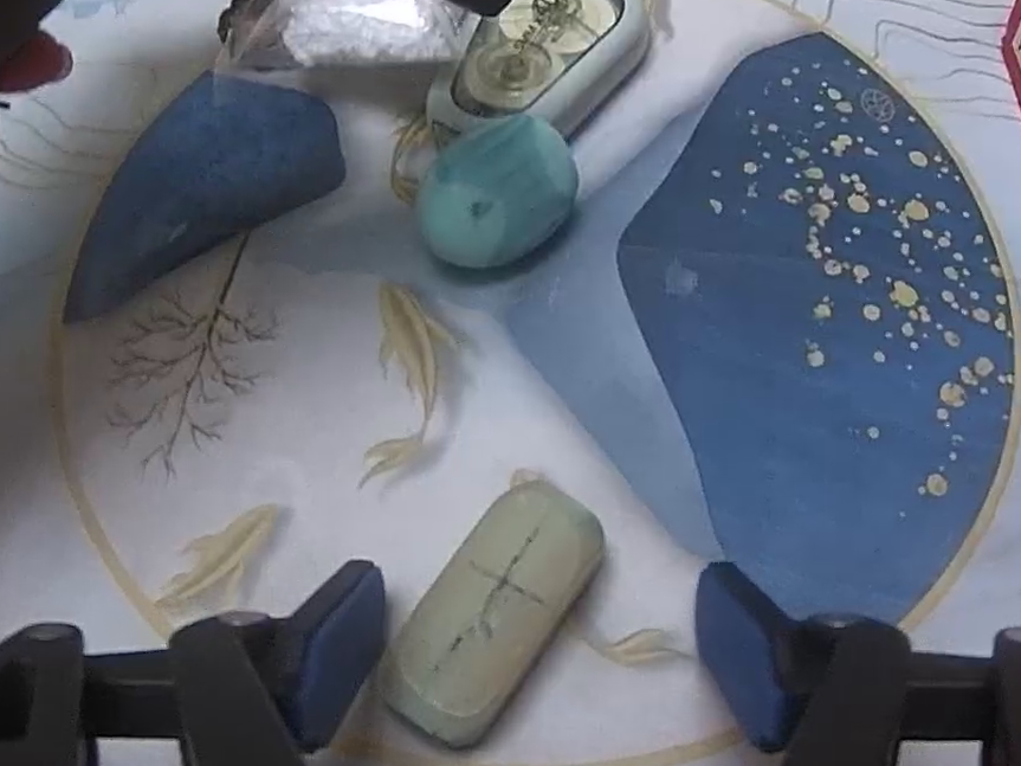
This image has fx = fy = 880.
- Looking at this image, is the pale green bar too wide for a gripper whose fingers open to 0.04 m?
- nope
- Assuming the bag at x=364, y=25 stays put, should the pale green bar be carried down or up in the picture to reach it?
- up
- To put the teal stone at the pale green bar, which way in the frame must it move? Answer with up or down.
- down
